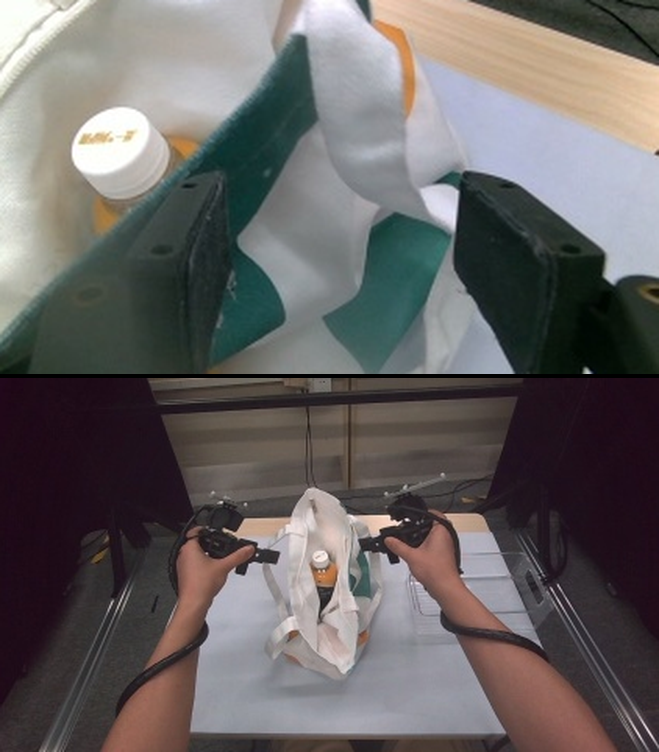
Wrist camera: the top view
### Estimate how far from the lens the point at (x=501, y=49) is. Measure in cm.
It's about 40.6cm away.

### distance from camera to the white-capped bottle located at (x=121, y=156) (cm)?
Roughly 15.4cm from the viewpoint.

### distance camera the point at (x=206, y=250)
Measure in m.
Depth: 0.080m.

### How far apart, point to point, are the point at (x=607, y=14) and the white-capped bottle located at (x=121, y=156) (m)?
About 1.480m, straight-line.

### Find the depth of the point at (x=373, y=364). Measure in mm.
Maybe 254mm.

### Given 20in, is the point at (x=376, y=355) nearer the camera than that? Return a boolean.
true

